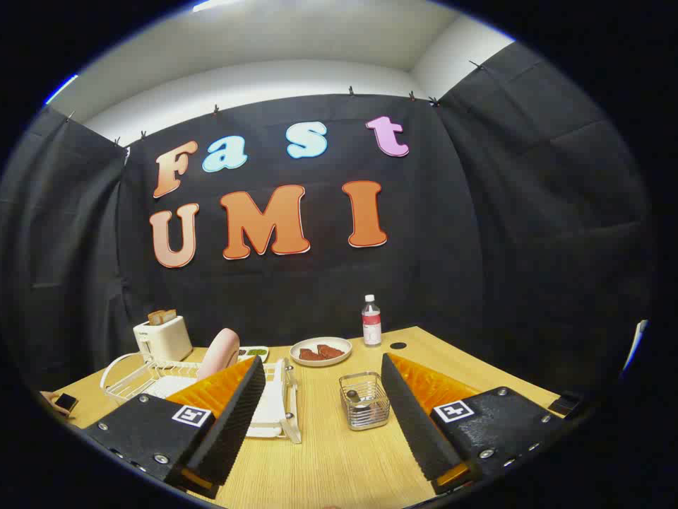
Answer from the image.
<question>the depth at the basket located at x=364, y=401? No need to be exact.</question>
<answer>about 27 cm</answer>
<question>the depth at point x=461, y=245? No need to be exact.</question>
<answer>about 87 cm</answer>
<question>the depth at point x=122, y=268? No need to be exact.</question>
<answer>about 72 cm</answer>
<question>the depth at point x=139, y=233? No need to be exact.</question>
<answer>about 78 cm</answer>
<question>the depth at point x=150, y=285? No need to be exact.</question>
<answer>about 79 cm</answer>
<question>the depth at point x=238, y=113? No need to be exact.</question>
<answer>about 89 cm</answer>
